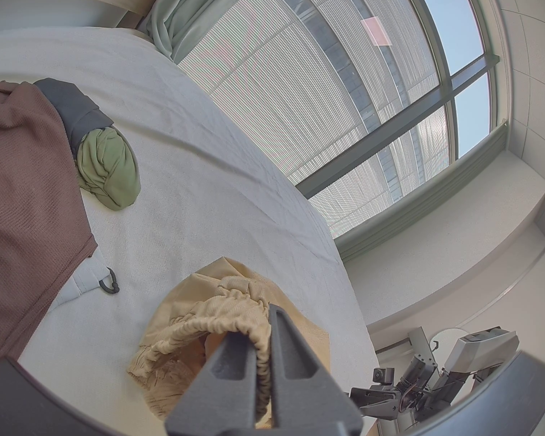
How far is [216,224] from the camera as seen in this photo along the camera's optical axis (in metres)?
0.386

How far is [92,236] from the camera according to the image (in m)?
0.156

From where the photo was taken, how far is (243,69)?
916mm

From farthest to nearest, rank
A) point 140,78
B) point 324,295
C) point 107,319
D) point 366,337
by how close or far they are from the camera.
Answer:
1. point 366,337
2. point 324,295
3. point 140,78
4. point 107,319

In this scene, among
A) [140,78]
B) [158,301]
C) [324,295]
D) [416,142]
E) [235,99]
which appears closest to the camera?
[158,301]

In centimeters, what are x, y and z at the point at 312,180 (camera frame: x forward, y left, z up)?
(153.9, -33.7, 31.3)

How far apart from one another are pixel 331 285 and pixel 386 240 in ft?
4.973

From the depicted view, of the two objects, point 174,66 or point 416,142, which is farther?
point 416,142

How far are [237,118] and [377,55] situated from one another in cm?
109.2

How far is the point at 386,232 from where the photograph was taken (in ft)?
6.133

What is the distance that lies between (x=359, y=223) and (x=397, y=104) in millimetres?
1213

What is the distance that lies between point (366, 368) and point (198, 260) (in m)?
0.862

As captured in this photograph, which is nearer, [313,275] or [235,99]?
[313,275]

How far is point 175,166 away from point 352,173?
1465 millimetres

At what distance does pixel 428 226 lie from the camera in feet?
5.674

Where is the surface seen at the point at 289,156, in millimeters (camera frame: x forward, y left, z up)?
(1405, -135, 477)

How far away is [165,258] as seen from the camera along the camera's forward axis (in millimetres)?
245

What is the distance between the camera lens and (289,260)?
59.3 cm

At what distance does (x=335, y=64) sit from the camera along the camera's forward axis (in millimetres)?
964

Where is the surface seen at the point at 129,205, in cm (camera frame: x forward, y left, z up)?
(23.2, 21.2, 1.6)

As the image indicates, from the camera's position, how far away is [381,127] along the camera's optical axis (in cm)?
131.3

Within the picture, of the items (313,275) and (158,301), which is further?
(313,275)

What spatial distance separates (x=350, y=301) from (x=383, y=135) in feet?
4.065
